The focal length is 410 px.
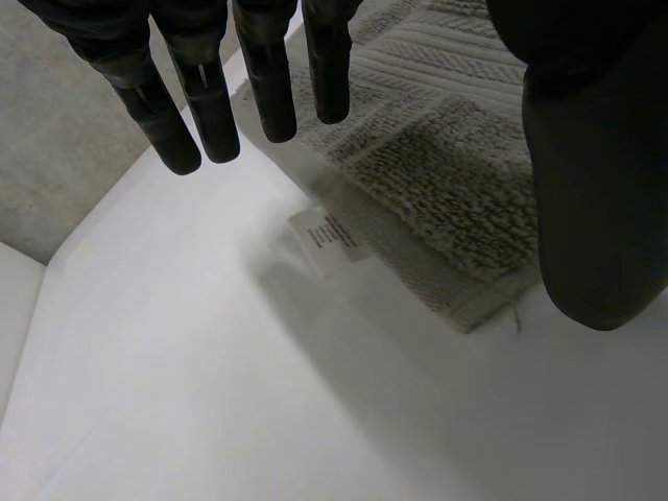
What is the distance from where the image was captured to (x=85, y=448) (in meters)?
0.23

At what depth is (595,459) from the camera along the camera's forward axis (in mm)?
85

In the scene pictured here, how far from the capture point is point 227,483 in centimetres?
14.5

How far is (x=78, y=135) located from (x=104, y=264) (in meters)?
0.31

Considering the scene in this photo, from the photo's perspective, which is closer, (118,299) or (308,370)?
(308,370)

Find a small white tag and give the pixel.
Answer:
(329, 242)

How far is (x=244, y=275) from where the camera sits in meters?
0.23

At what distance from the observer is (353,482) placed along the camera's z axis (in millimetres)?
114

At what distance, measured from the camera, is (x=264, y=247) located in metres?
0.23

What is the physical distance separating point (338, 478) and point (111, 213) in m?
0.55

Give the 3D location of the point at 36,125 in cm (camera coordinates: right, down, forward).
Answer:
(-43.7, -18.7, 59.3)

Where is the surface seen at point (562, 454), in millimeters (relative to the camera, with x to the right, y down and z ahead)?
(50, 44, 89)

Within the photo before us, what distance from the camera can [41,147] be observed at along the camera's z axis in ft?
1.99

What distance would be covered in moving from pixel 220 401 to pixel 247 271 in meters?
0.07

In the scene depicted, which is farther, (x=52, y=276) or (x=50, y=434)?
(x=52, y=276)

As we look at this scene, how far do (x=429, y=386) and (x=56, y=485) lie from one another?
23.1 cm

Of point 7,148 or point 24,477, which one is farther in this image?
point 7,148

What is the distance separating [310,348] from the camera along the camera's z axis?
158 millimetres
